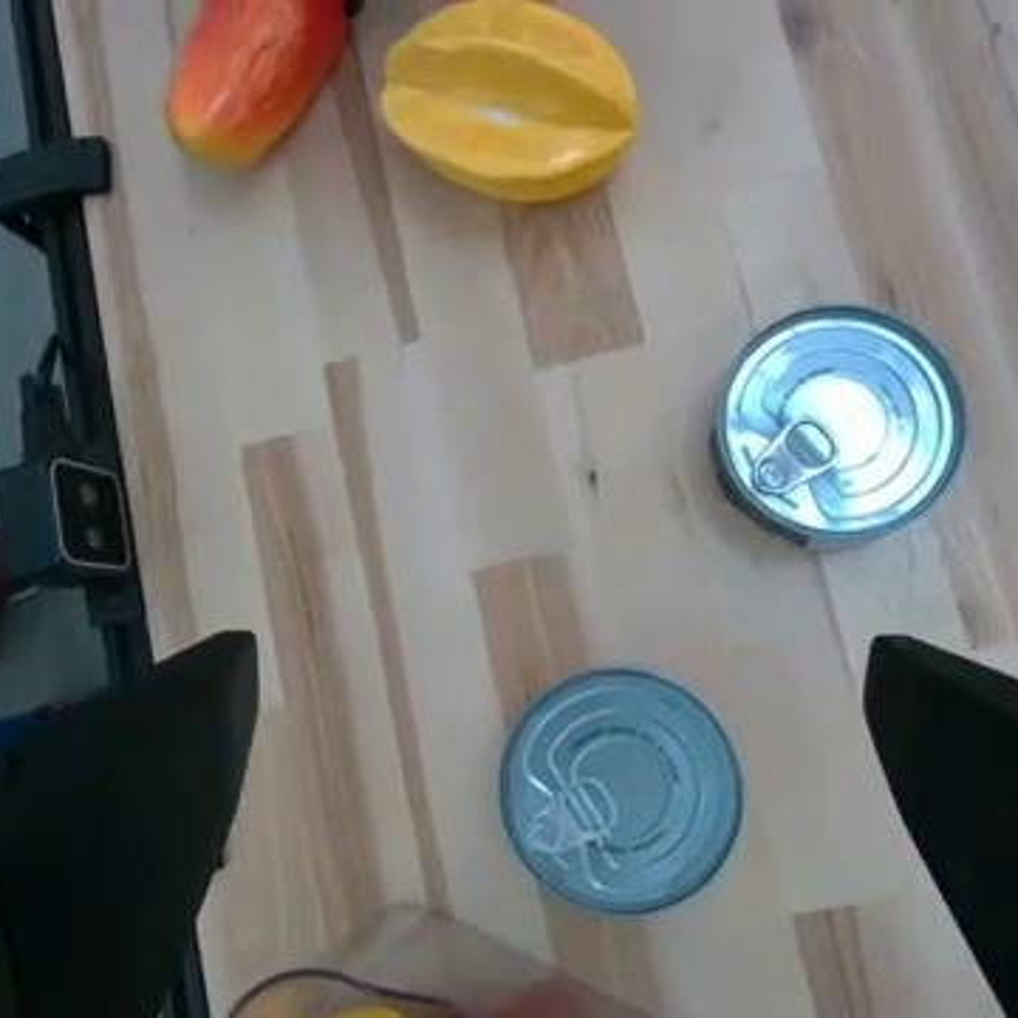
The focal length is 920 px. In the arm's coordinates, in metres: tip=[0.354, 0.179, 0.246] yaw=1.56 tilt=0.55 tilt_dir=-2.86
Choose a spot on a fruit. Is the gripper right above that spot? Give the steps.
Fruit: pixel (507, 74)
Going straight down, the gripper lands at: (620, 668)
Offset right in the picture ≈ -0.036 m
Offset up in the picture ≈ 0.221 m
Picture right, in the arm's axes = (cos(yaw), sin(yaw)) = (cos(1.56), sin(1.56)) = (0.011, 1.000)
Picture up, in the arm's axes = (-sin(yaw), cos(yaw)) = (-1.000, 0.011)
Move = offset right × picture right + offset up × picture up = -0.036 × (0.011, 1.000) + 0.221 × (-1.000, 0.011) = (-0.221, -0.034) m
New position = tip + move = (0.354, 0.179) + (-0.221, -0.034) = (0.133, 0.145) m
Distance to move = √((-0.221)² + (-0.034)²) = 0.224 m
Lined up (within 0.02 m)? 0.224 ≥ 0.02, so no
